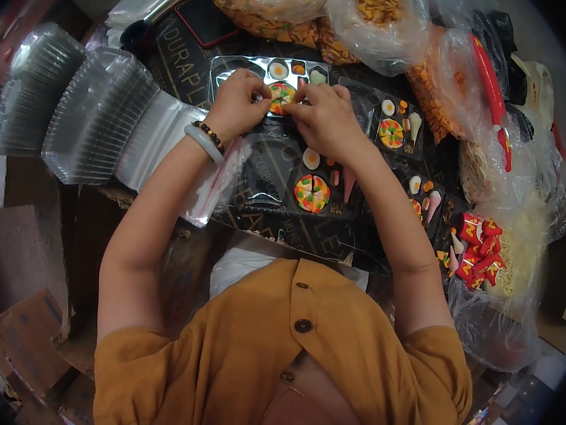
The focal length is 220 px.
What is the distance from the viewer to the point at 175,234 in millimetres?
297

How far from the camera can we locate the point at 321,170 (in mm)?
334

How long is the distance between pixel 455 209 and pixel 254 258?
0.497 meters

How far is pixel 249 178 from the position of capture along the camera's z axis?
13.11 inches

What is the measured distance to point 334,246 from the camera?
37.0 cm

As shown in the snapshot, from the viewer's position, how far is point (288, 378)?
0.175 metres

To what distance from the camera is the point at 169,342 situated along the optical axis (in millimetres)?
168

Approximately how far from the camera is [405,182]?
368 mm

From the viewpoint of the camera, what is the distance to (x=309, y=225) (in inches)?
14.12

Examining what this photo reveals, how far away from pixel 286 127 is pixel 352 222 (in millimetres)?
197

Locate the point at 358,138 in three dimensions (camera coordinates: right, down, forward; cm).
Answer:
(9.9, -9.5, 25.9)

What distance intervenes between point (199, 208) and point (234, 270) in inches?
7.59

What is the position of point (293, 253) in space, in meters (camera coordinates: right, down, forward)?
(0.021, 0.082, 0.438)

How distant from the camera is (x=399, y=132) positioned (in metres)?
0.342

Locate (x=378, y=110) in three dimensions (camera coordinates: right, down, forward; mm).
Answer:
(182, -191, 350)
